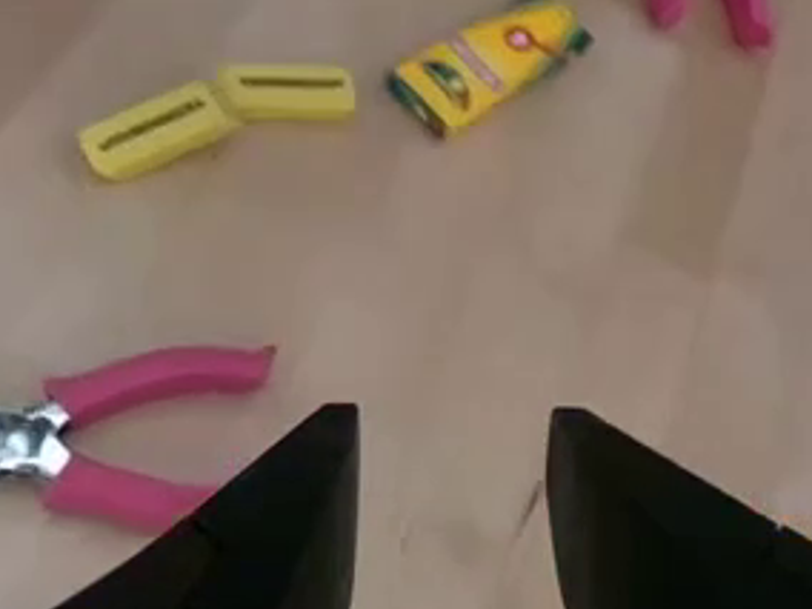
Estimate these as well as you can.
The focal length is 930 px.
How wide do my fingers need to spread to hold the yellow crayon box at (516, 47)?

3.6cm.

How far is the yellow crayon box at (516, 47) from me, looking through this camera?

41.9cm.

